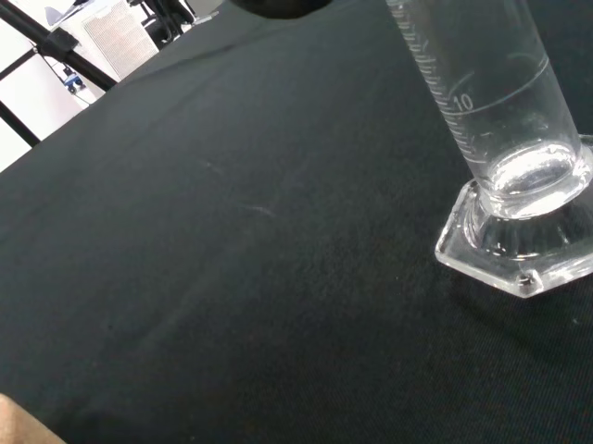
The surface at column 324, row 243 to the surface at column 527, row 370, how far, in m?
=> Around 0.094 m.
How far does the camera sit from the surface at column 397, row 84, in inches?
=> Around 11.6 in.
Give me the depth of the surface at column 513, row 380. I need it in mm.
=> Around 130 mm.
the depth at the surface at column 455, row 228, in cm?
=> Around 17.4 cm.
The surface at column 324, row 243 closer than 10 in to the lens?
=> Yes.
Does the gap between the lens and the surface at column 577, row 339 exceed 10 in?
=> No.
